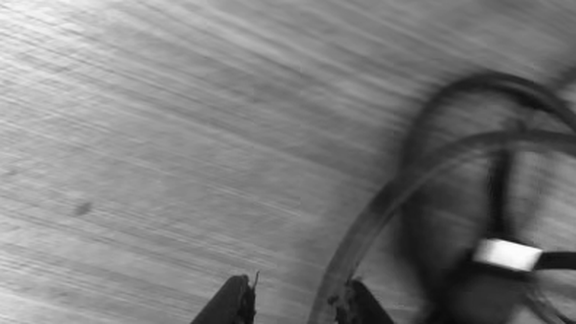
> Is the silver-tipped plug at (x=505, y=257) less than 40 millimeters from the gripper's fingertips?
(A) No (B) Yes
A
